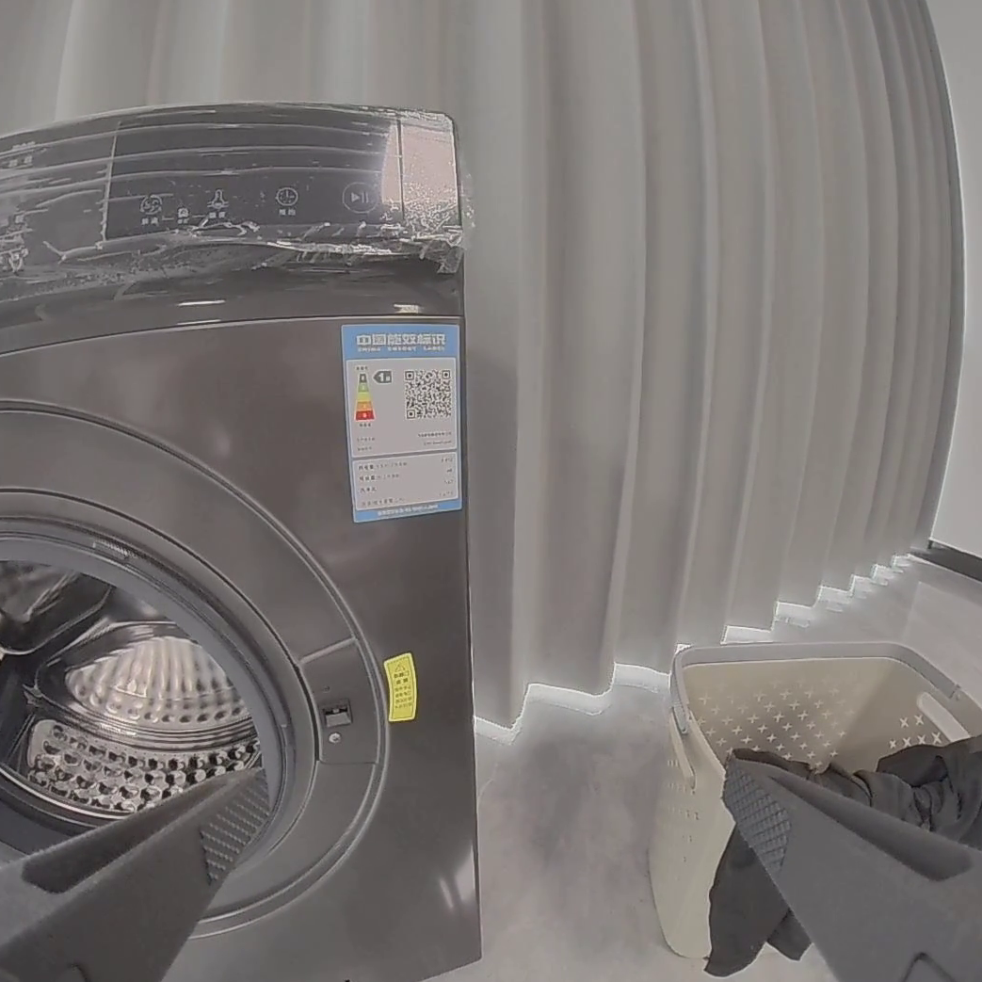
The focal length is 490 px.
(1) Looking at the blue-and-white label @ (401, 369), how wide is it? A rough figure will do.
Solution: Roughly 6 cm.
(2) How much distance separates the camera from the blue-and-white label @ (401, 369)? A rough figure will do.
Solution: Around 26 cm.
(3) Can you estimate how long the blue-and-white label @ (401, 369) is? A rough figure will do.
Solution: My estimate is 11 cm.
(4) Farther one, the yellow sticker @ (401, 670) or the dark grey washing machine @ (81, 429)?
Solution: The yellow sticker is the more distant one.
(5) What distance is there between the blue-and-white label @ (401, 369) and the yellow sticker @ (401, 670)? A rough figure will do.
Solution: 19 cm
